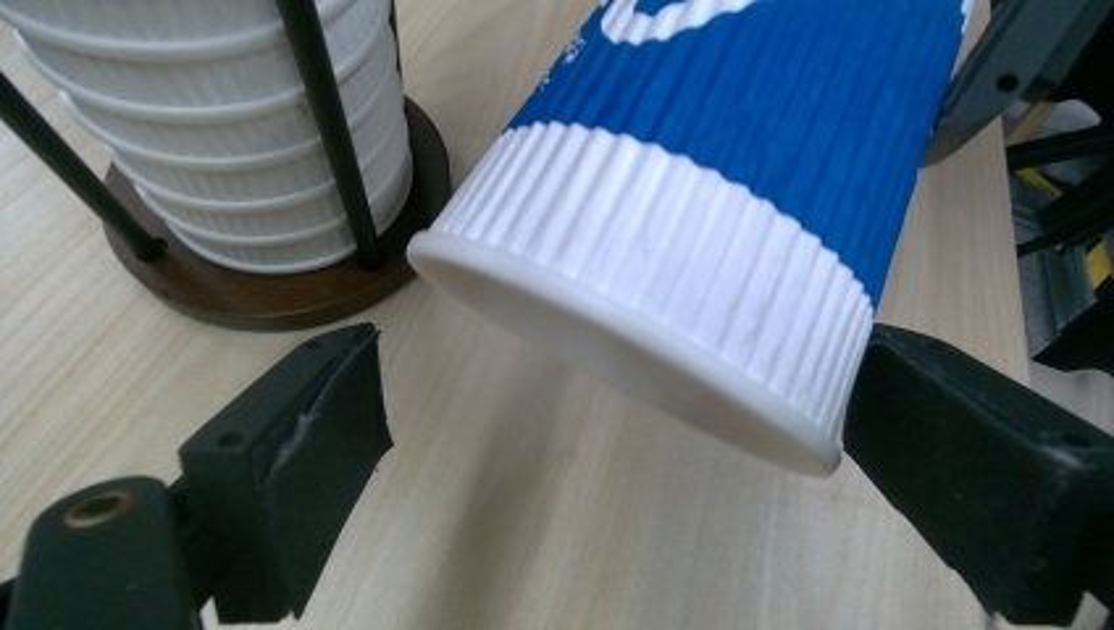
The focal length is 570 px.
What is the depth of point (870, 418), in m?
0.081
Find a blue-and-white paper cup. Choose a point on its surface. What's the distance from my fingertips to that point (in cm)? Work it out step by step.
Where the fingertips would meet: pixel (606, 352), depth ~ 11.4 cm
Blue-and-white paper cup: pixel (666, 229), depth ~ 6.8 cm
Ahead = object depth - fingertip depth = 6.8 - 11.4 = -4.6 cm
Right of the fingertips ~ 0.3 cm
Down from the fingertips ~ -1.8 cm
Straight-line distance = sqrt(ahead**2 + right**2 + down**2) = sqrt((-4.6)**2 + 0.3**2 + (-1.8)**2) = 4.9 cm
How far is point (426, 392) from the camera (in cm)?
17.1
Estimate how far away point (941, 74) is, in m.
0.091
